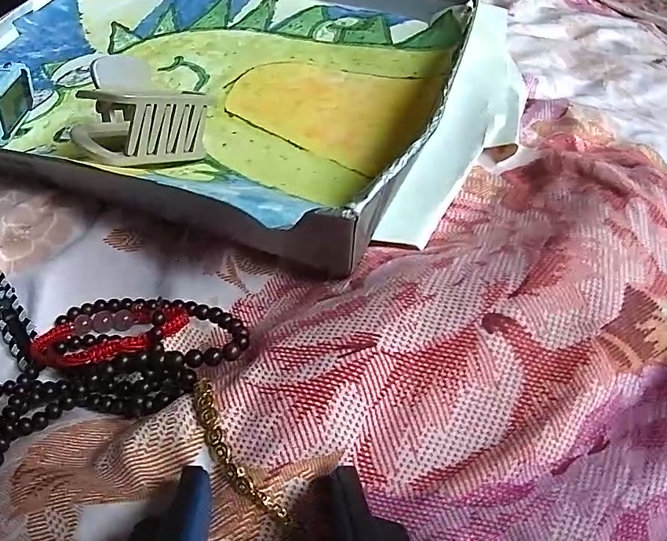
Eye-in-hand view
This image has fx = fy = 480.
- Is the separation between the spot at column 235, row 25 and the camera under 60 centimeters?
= Yep
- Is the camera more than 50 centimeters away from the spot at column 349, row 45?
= Nope
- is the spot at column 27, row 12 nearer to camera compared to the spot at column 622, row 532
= Nope
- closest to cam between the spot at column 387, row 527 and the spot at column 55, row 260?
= spot at column 387, row 527
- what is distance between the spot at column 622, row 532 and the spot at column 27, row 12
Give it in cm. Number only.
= 50.1
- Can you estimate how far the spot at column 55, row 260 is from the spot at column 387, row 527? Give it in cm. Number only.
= 17.4
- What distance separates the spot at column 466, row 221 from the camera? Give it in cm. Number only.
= 19.8
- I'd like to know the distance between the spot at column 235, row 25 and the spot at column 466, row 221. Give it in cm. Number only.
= 22.3
